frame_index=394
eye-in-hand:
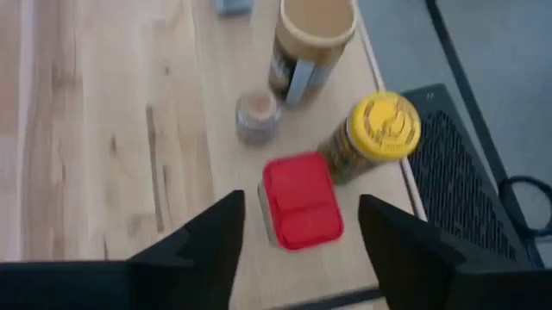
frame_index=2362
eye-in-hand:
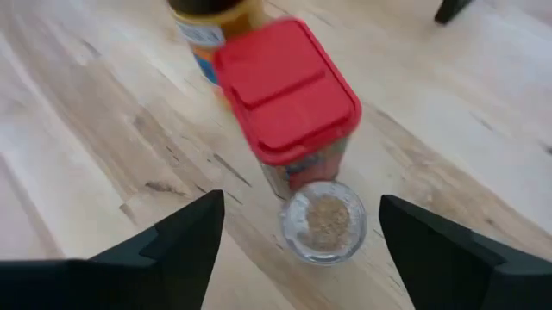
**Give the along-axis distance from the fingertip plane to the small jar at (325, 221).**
Close to 5 millimetres.

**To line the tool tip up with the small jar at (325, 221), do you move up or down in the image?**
It has to go down to point at the small jar at (325, 221).

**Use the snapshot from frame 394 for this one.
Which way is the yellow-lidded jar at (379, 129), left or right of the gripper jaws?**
The answer is right.

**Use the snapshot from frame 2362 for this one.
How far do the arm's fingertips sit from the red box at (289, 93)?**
Roughly 46 millimetres.

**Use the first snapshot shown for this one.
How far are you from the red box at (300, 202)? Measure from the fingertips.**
About 84 millimetres from the red box at (300, 202).

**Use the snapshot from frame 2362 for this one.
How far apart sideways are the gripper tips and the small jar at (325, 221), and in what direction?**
Estimate: 10 millimetres to the right.

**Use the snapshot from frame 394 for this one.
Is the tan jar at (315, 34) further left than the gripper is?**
No

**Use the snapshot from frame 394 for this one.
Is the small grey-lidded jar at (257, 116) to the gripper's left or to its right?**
From what I can see, left.

